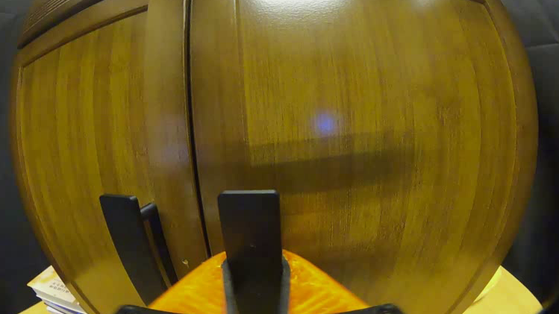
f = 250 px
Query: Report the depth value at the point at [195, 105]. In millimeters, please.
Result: 132
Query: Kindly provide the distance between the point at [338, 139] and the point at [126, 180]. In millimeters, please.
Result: 147
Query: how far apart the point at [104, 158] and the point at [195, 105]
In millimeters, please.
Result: 89
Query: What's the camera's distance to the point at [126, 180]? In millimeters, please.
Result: 146
